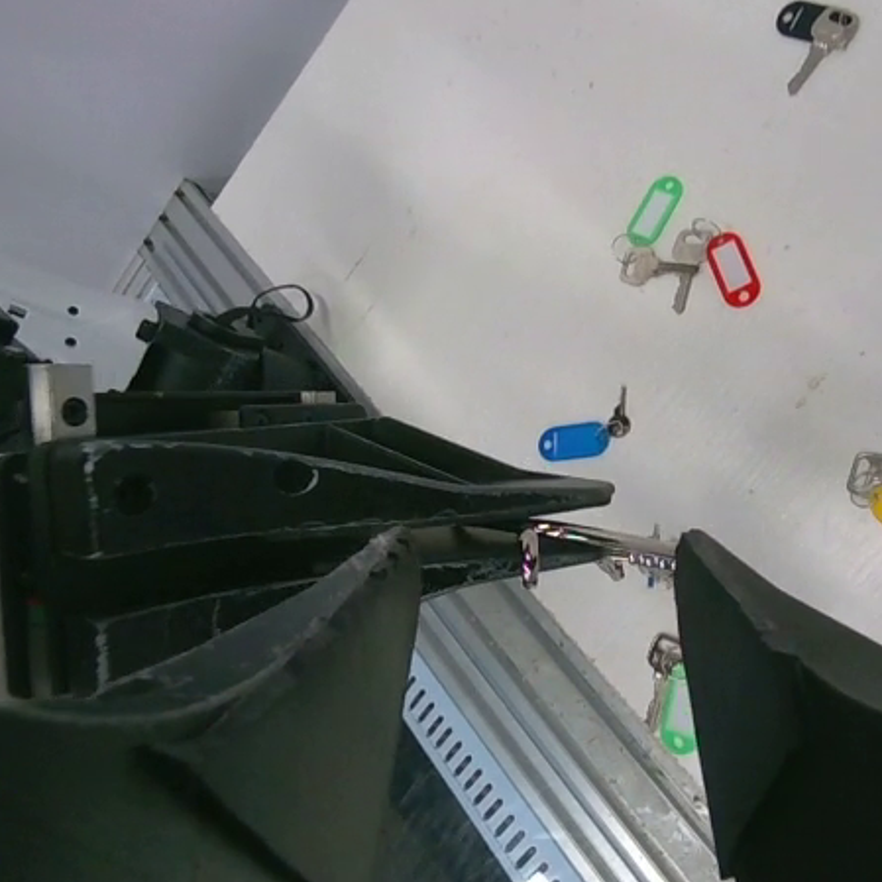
Scanning upward from the bottom edge of the image, which of the blue tag at (x=566, y=442) or the green key tag at (x=662, y=197) do you hit first?
the blue tag
To put the red tag at (x=733, y=270) dead centre, is aiming the camera a bit more to the right the correct fix?
yes
Which side of the red tag at (x=733, y=270), right or left in the image, would need padding to protect it from a sideways knock against the blue tag at (x=566, y=442)?
left
Ranked by vertical place in the image, with rank 1 nearest the top edge, which of the red tag at (x=733, y=270) or the blue tag at (x=566, y=442) has the lower-numbered rank?
the red tag
